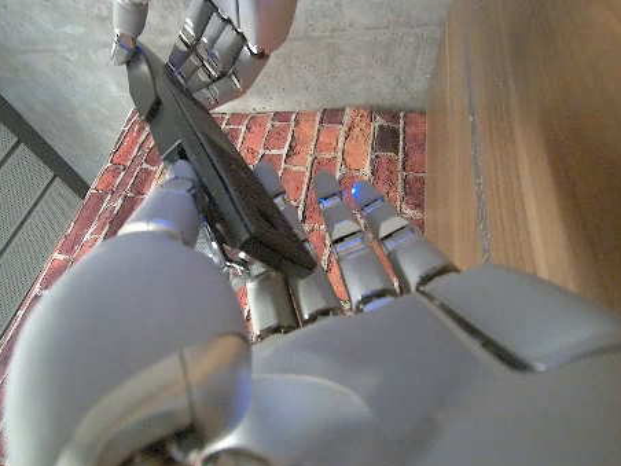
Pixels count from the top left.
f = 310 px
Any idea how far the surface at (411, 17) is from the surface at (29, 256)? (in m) 1.618
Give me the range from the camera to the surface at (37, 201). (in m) 1.206
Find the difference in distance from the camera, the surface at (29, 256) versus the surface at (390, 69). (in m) 0.413
